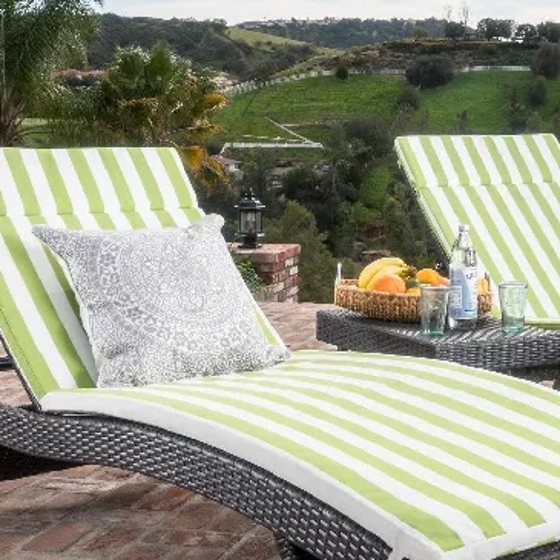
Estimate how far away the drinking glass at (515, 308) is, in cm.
428.1
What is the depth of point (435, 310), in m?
4.234
